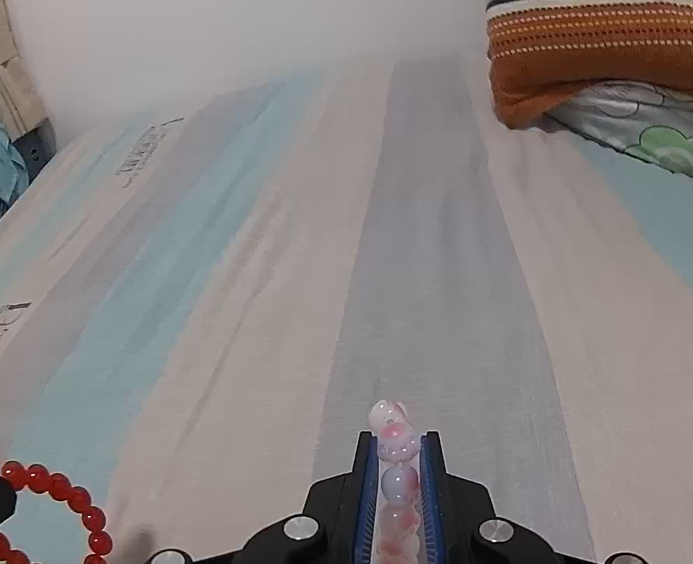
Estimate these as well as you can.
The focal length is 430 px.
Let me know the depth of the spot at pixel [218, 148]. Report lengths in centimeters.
Seen from the camera, the spot at pixel [218, 148] lies at a depth of 73.7 centimeters.
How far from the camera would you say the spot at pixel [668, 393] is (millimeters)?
The spot at pixel [668, 393] appears at a camera distance of 209 millimeters.
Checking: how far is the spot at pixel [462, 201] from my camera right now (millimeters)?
The camera sees the spot at pixel [462, 201] at a depth of 445 millimeters.
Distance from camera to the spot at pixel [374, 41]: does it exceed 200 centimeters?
no
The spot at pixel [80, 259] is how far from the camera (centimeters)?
The spot at pixel [80, 259] sits 54.7 centimeters from the camera.
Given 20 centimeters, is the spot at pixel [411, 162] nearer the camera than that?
no
